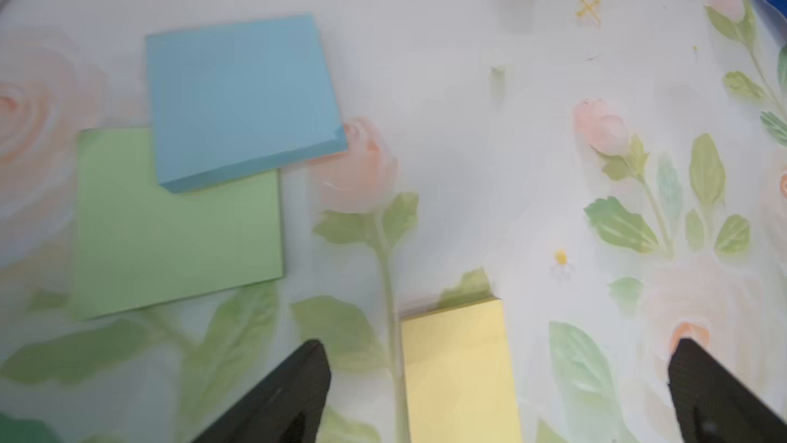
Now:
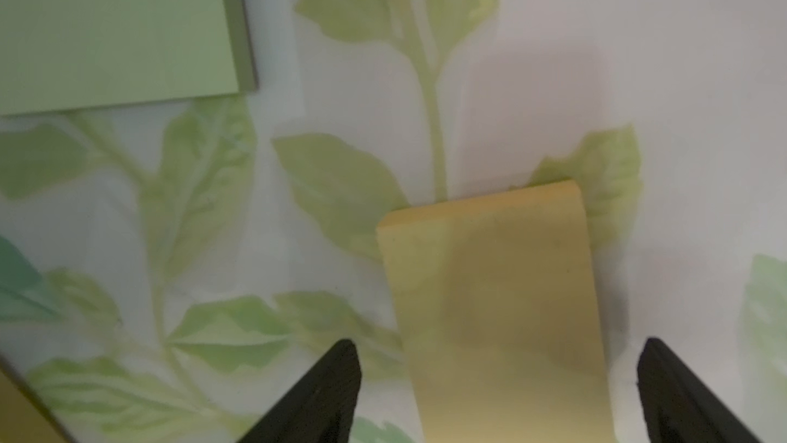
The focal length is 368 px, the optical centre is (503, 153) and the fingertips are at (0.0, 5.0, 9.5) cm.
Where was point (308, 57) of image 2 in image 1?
[318, 255]
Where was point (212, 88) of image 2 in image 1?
[262, 276]
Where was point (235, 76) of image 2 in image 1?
[280, 268]
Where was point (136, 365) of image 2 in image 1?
out of view
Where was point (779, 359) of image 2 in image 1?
[574, 379]
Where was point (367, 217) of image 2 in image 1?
[348, 342]
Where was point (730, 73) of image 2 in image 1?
[519, 237]
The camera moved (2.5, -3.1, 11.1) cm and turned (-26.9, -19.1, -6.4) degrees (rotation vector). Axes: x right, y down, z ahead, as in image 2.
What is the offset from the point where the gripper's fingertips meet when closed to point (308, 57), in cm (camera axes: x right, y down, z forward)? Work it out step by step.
Match in image 1: (318, 255)
Lens distortion: small
Without the rotation = (318, 255) rotated by (26.9, 19.1, 6.4) degrees = (456, 64)
Disparity in x = 456 - 308 = 148 px
Pixels from centre = 456 - 503 = -47 px
Depth = (focal length × move right - pixels from centre × move ahead) / disparity = (368 × 2.5 - (-47) × 11.1) / 148 = (920 - (-521.7)) / 148 = 1441.7 / 148 = 9.7 cm
Right of the camera = (x - centre x) × depth / focal length = (308 - 503) × 9.7 / 368 = -5.1 cm
Down from the camera = (y - centre y) × depth / focal length = (57 - 153) × 9.7 / 368 = -2.5 cm
From the fingertips = (right, down, depth) - fingertips = (-5.1, -2.5, 9.7) - (0.0, 5.0, 9.5) = (-5.1, -7.5, 0.2) cm
If I closed now, would that point be between the fingertips? no
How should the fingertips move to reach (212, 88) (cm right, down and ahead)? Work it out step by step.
Match in image 1: (262, 276)
Lens distortion: small
Without the rotation = (262, 276) rotated by (26.9, 19.1, 6.4) degrees = (414, 76)
Disparity in x = 414 - 212 = 202 px
Pixels from centre = 414 - 503 = -89 px
Depth = (focal length × move right - pixels from centre × move ahead) / disparity = (368 × 2.5 - (-89) × 11.1) / 202 = (920 - (-987.9)) / 202 = 1907.9 / 202 = 9.4 cm
Right of the camera ≈ -7.5 cm
Down from the camera ≈ -1.5 cm
From the fingertips = (right, down, depth) - fingertips = (-7.5, -1.5, 9.4) - (0.0, 5.0, 9.5) = (-7.5, -6.5, -0.1) cm
If I closed now, would that point be between the fingertips? no
